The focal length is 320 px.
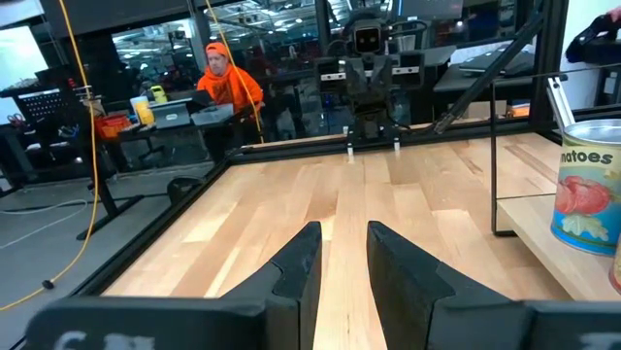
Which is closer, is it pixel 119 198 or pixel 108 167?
pixel 119 198

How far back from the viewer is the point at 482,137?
70.4 cm

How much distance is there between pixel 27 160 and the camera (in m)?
3.554

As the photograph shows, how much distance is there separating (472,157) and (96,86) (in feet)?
13.366

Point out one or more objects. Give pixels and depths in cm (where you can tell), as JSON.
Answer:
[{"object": "person", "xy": [227, 83]}, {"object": "tomato can", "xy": [586, 194], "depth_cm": 25.0}]

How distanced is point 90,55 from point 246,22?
176.0 centimetres

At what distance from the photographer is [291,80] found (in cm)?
342.9

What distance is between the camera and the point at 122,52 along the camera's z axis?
3405mm

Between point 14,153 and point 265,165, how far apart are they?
14.051 feet

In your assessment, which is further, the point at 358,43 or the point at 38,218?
the point at 38,218

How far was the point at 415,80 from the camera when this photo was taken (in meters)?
0.559

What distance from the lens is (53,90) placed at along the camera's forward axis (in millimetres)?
1925

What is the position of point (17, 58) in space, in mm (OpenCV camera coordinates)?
(-3029, -1225, 3197)

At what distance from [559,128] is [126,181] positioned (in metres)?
4.061

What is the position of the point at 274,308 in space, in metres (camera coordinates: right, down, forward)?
(-0.005, 0.016, 0.038)

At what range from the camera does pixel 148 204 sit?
2.897m

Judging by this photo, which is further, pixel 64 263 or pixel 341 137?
pixel 64 263

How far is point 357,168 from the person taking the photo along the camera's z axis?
0.648m
